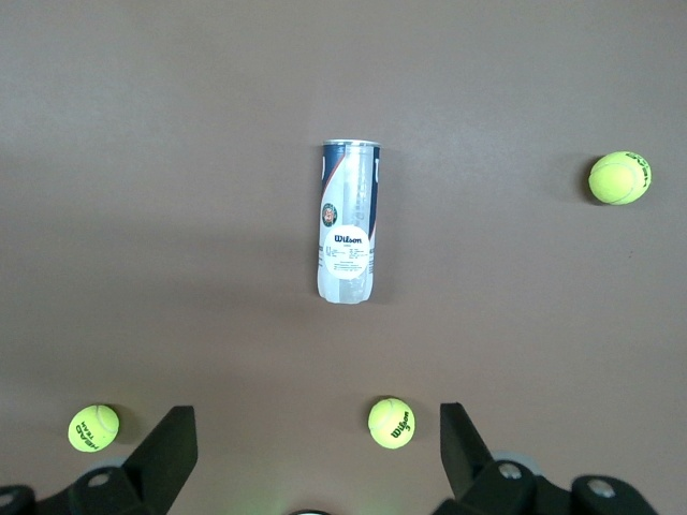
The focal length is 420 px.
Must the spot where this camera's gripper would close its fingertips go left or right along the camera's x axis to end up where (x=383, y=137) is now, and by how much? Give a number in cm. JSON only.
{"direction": "right", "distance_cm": 6.3}

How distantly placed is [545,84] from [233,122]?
0.424 meters

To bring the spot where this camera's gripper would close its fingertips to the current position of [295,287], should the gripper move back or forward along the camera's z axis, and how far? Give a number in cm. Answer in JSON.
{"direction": "forward", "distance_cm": 45.1}

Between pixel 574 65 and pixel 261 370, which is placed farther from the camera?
pixel 261 370

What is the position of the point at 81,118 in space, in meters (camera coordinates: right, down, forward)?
(-0.382, -0.203, 0.593)

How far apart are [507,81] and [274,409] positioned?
1.911ft

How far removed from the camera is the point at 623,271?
1.890 ft

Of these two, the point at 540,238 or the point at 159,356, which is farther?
the point at 159,356

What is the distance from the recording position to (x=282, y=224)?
0.600 metres

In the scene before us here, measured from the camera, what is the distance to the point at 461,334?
1.997 feet

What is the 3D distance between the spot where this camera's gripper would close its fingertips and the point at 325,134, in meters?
0.471

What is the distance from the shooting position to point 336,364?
63.1cm

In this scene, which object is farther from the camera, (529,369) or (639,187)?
(529,369)

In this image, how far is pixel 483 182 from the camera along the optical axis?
22.43 inches

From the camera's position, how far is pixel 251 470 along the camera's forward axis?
67.2 cm

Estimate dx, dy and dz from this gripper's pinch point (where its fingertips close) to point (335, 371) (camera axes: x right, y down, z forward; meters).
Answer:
(-0.005, 0.112, 0.469)

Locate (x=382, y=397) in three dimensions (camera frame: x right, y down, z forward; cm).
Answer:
(5.6, 21.2, 63.4)

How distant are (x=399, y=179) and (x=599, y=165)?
253 mm

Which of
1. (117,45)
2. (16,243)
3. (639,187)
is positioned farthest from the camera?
(16,243)

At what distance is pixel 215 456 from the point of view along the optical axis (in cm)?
67.2

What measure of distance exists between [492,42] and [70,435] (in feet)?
2.708

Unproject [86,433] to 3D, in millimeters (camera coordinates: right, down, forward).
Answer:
(-391, 264, 620)

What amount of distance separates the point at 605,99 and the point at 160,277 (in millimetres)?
671

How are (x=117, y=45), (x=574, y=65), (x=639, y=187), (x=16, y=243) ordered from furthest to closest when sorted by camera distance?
(x=16, y=243) → (x=117, y=45) → (x=574, y=65) → (x=639, y=187)

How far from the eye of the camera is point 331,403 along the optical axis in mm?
642

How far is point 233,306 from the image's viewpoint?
2.054 ft

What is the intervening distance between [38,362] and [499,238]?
74.4cm
